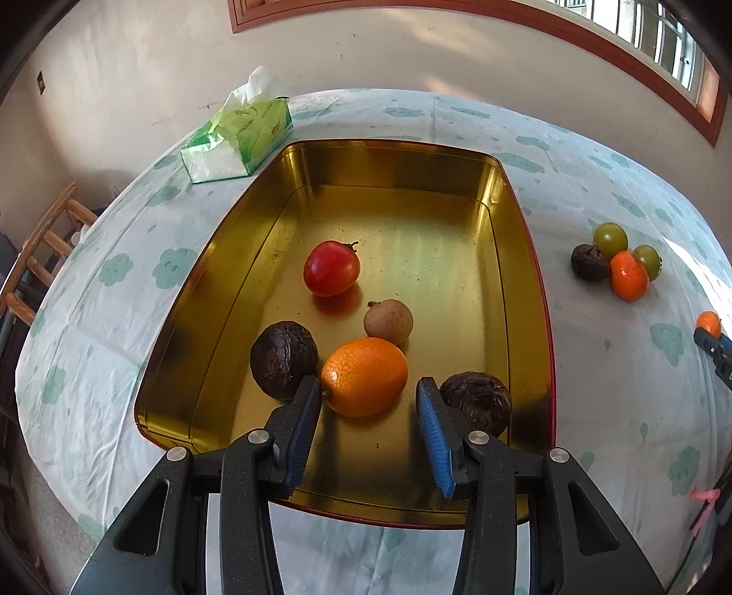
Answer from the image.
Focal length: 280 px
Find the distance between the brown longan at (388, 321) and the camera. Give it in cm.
Its depth is about 14.5 centimetres.
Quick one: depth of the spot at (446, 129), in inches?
Around 12.5 inches.
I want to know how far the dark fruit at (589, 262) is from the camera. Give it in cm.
It's about 16.6 centimetres away.
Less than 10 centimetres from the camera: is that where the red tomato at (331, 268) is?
no
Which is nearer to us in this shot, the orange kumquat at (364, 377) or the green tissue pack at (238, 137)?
It's the orange kumquat.
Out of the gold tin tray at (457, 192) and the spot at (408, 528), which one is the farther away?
Probably the gold tin tray at (457, 192).
